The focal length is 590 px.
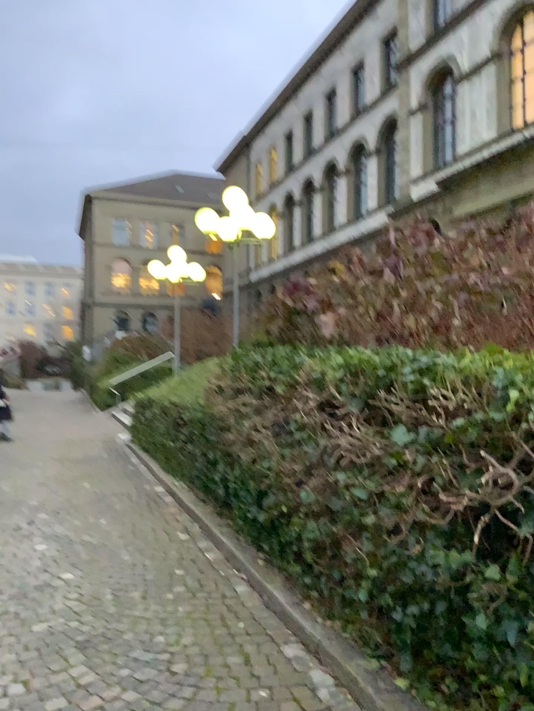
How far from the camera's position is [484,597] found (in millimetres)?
2145

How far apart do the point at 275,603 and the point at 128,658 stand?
1.01 metres

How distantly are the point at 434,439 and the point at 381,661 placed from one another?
42.1 inches

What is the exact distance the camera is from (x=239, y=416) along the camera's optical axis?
4797 mm

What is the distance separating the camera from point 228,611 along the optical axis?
3.52m

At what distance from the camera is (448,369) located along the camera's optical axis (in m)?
2.56

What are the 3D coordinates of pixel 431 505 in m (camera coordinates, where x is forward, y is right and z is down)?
(2.51, 0.70, 0.67)

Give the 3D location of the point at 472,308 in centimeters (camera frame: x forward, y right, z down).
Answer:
(363, 128, -24)

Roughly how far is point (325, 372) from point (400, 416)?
84 centimetres

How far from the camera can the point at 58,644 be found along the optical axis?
310 cm

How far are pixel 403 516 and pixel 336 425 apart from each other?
0.76m

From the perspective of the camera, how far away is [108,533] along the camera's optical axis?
4852mm

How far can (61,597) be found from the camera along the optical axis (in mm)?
3752

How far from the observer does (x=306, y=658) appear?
9.22 feet

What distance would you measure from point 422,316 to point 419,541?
1.85 meters

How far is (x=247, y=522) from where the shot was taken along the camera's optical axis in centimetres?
428

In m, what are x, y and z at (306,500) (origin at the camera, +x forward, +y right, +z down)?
(3.28, 0.22, 0.85)

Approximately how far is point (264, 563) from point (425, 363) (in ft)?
6.82
